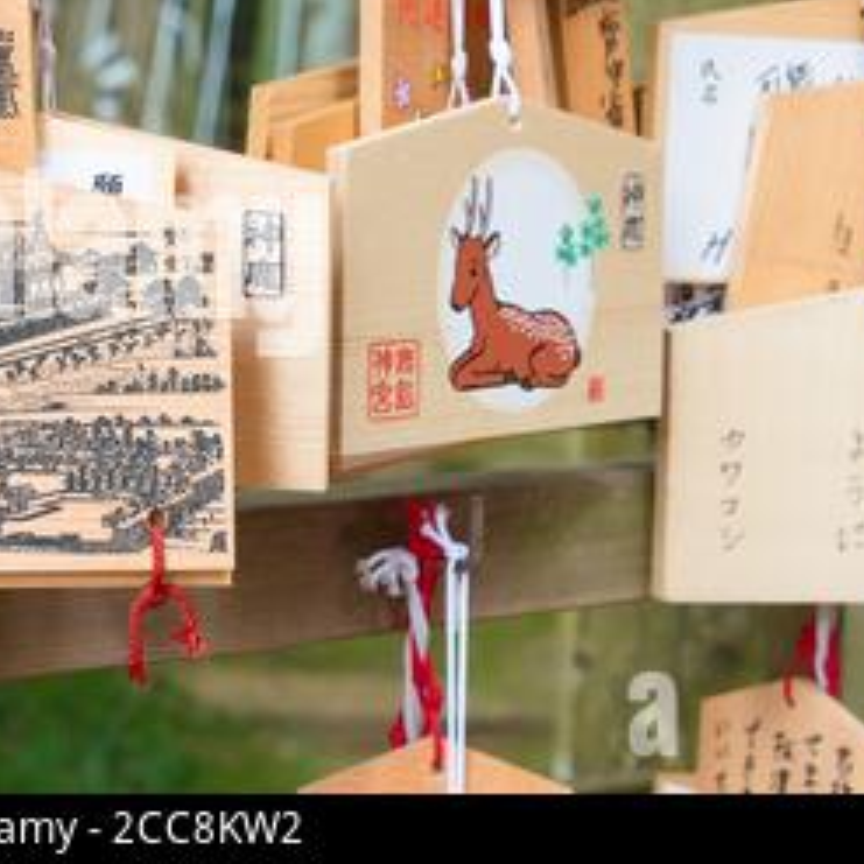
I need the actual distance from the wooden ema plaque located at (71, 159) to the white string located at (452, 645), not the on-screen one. ~19.8cm
